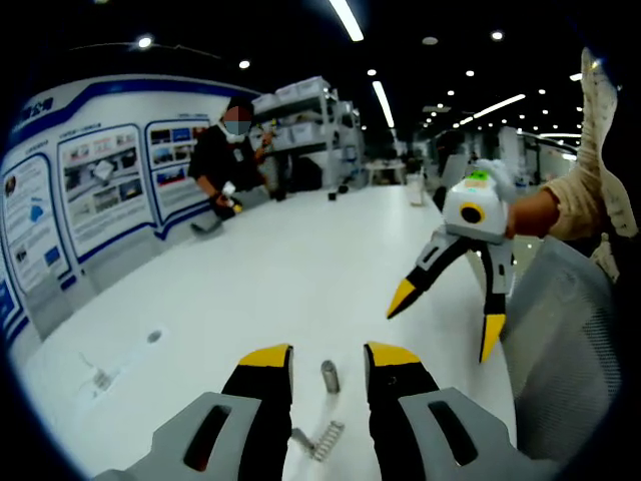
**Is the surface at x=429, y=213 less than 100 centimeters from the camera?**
Yes

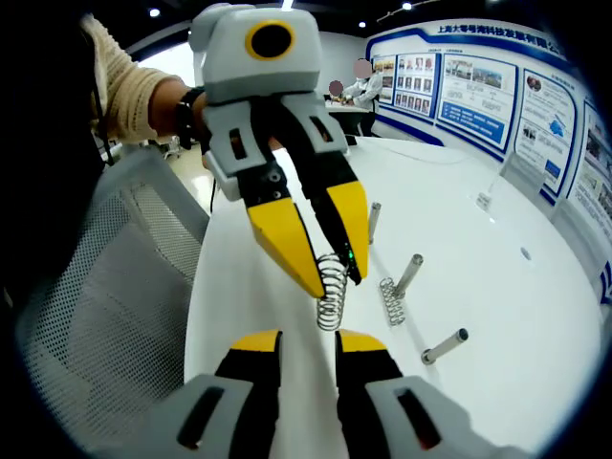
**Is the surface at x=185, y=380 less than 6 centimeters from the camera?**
No

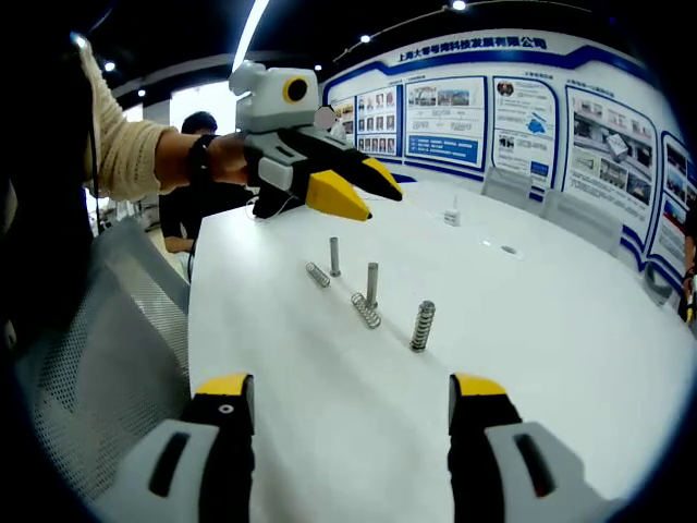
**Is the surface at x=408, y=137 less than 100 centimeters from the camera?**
No

